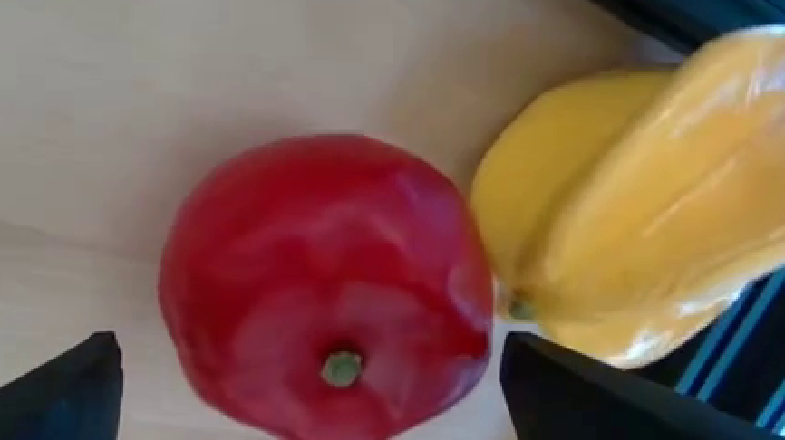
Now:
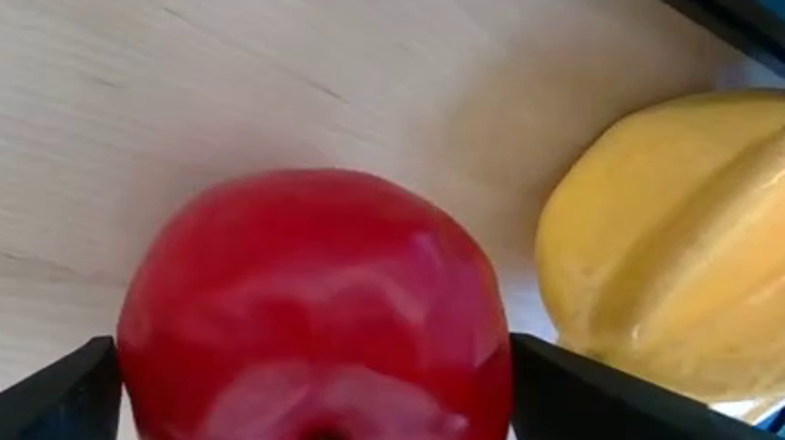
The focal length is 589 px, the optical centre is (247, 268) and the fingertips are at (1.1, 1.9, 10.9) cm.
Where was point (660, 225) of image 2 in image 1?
[570, 175]
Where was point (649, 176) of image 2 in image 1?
[564, 137]
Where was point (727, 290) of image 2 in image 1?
[621, 224]
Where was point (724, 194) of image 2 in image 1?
[616, 142]
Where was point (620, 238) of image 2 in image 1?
[539, 190]
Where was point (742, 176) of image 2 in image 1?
[630, 127]
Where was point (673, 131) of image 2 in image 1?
[587, 98]
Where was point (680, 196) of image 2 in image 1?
[587, 150]
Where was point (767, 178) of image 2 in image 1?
[646, 126]
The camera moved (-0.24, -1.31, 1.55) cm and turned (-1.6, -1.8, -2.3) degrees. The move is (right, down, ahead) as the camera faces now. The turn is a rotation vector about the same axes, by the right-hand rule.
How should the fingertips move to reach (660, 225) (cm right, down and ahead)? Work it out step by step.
In image 1: (570, 175)
Lens distortion: small
Corrected for the turn = (570, 175) rotated by (1.6, 1.8, 2.3) degrees = (600, 170)
Shift in x = 600 - 660 = -60 px
Pixels from centre = 600 - 247 = 353 px
Depth = (focal length × move right - pixels from centre × move ahead) / shift = (589 × (-0.24) - 353 × 1.55) / (-60) = (-141.36 - 547.15) / (-60) = -688.51 / (-60) = 11.5 cm
Right of the camera = (x - centre x) × depth / focal length = (660 - 247) × 11.5 / 589 = 8.1 cm
Down from the camera = (y - centre y) × depth / focal length = (225 - 268) × 11.5 / 589 = -0.8 cm
From the fingertips = (right, down, depth) - fingertips = (8.1, -0.8, 11.5) - (1.1, 1.9, 10.9) = (7.0, -2.7, 0.6) cm
Between the fingers? no
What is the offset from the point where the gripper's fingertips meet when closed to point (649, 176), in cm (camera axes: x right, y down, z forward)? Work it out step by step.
In image 1: (564, 137)
Lens distortion: small
Corrected for the turn = (564, 137) rotated by (1.6, 1.8, 2.3) degrees = (596, 131)
Shift in x = 596 - 649 = -53 px
Pixels from centre = 596 - 247 = 349 px
Depth = (focal length × move right - pixels from centre × move ahead) / shift = (589 × (-0.24) - 349 × 1.55) / (-53) = (-141.36 - 540.95) / (-53) = -682.31 / (-53) = 12.9 cm
Right of the camera = (x - centre x) × depth / focal length = (649 - 247) × 12.9 / 589 = 8.8 cm
Down from the camera = (y - centre y) × depth / focal length = (176 - 268) × 12.9 / 589 = -2.0 cm
From the fingertips = (right, down, depth) - fingertips = (8.8, -2.0, 12.9) - (1.1, 1.9, 10.9) = (7.7, -3.9, 2.0) cm
Between the fingers? no
